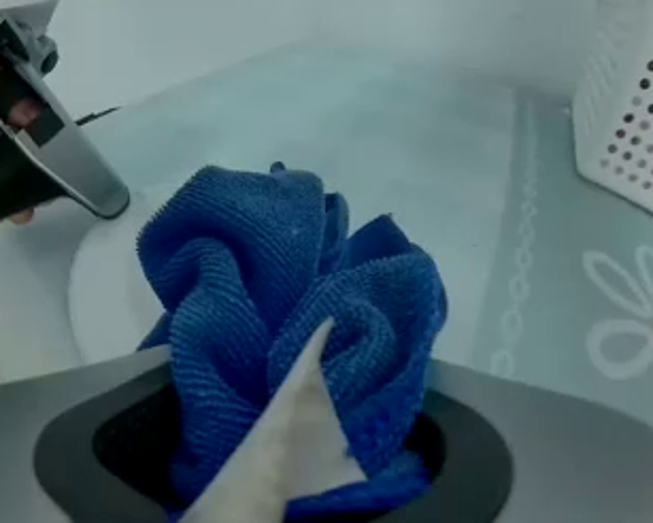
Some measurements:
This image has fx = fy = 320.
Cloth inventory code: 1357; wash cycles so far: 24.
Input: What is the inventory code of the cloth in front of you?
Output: The cloth's inventory code is 1357.
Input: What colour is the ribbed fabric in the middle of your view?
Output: Blue
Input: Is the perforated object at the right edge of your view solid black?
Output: No, the perforated object at the right edge is white.
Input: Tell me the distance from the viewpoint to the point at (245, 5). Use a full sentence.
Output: The depth at the point at (245, 5) is 0.532 meters.
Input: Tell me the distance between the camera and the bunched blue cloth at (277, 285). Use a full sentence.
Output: Measured from the camera, the bunched blue cloth at (277, 285) is 0.101 meters away.
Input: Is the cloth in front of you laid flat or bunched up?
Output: The cloth is bunched up.
